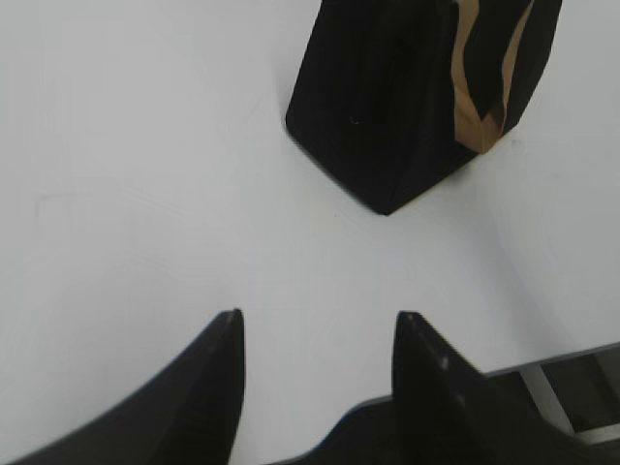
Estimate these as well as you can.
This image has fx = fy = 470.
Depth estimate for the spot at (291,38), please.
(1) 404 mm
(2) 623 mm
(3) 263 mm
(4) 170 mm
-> (2) 623 mm
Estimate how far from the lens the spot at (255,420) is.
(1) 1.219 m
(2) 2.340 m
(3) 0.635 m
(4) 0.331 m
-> (4) 0.331 m
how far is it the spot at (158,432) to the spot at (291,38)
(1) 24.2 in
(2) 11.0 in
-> (1) 24.2 in
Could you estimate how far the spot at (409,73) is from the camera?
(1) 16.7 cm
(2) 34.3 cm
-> (2) 34.3 cm
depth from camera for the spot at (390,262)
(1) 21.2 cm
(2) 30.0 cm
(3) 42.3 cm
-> (3) 42.3 cm
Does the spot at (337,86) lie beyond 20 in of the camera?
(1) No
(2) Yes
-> (1) No
